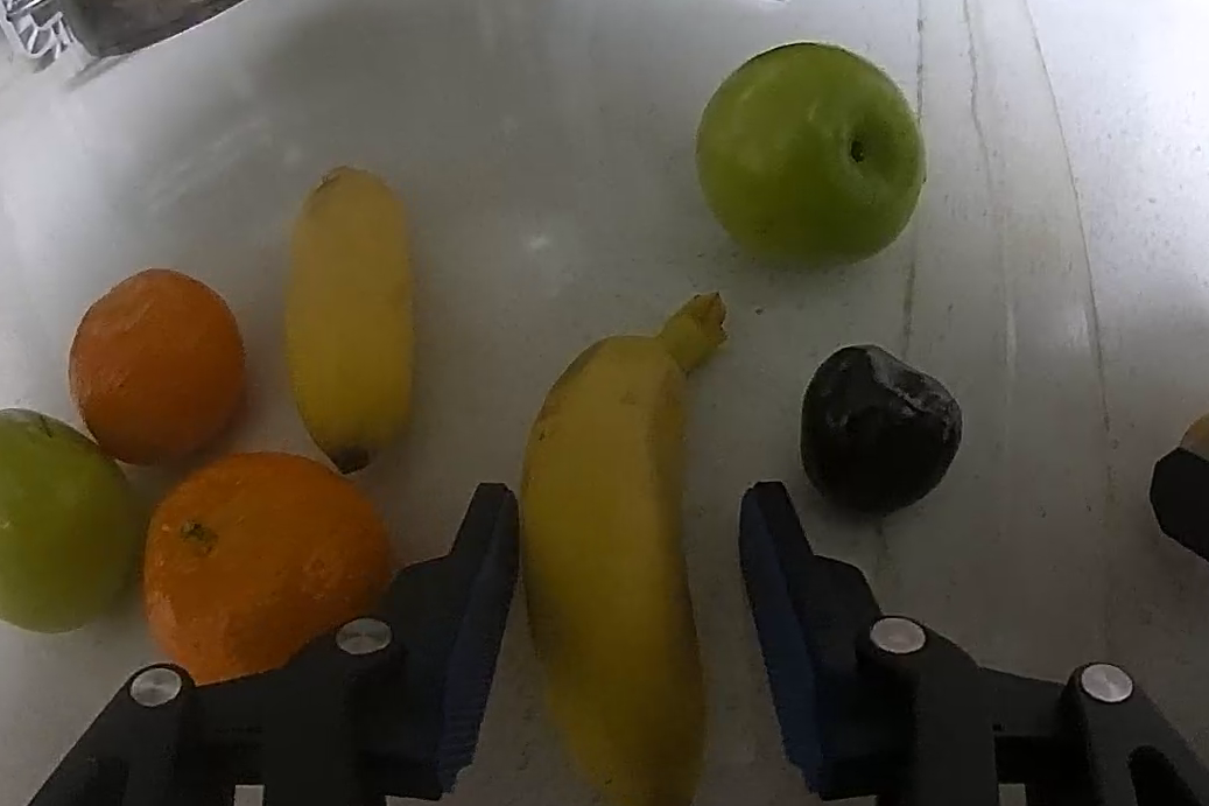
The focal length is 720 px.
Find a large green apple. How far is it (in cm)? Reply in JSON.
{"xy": [808, 147], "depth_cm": 13.5}
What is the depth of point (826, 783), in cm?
6.4
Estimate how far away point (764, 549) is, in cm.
10.2
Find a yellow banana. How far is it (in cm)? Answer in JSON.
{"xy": [601, 489], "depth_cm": 10.8}
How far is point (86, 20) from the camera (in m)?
0.305
